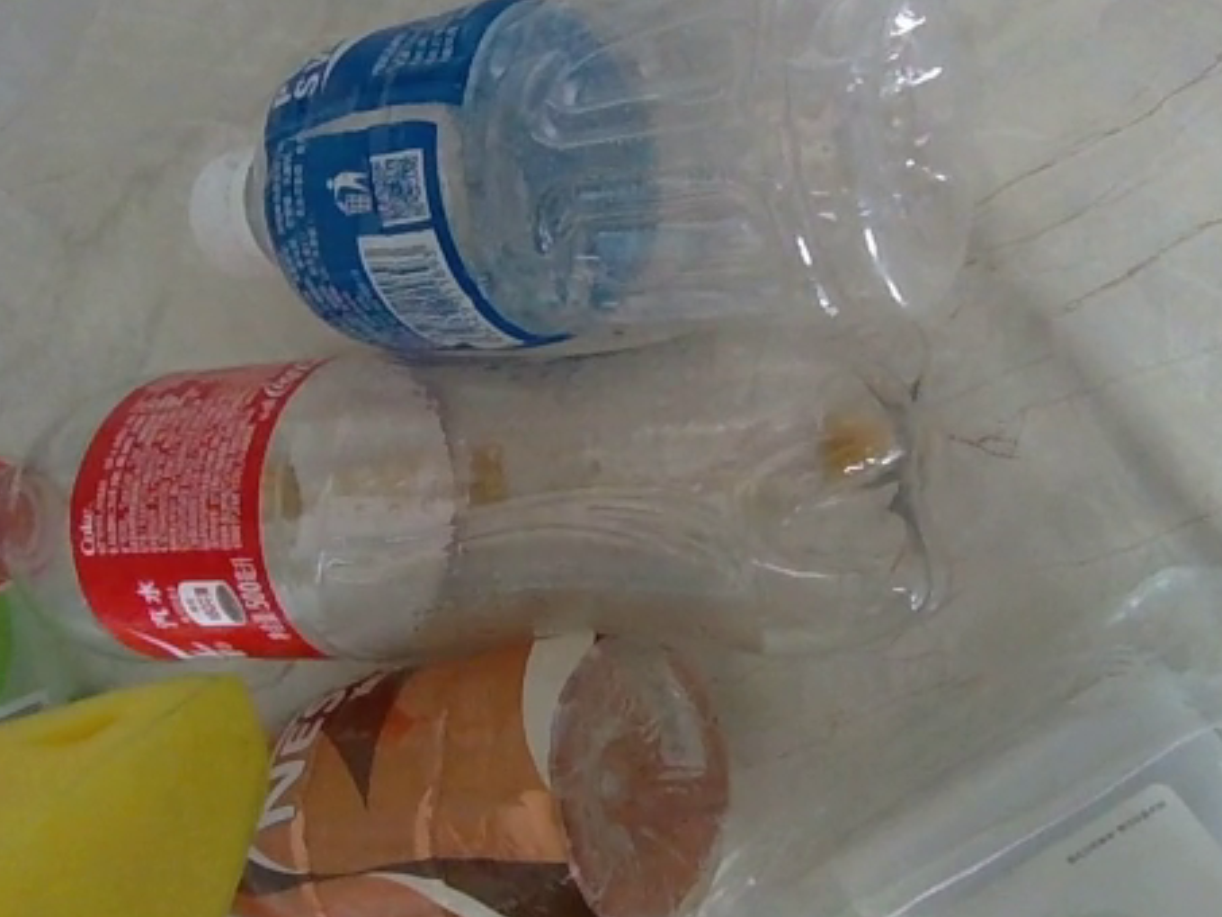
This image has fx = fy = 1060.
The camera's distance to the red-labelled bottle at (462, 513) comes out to 20.1 cm.
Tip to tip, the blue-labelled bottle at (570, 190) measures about 13.2 cm.
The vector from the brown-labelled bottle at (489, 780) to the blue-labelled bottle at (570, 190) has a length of 10.3 cm.
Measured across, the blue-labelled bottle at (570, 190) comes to 5.9 cm.
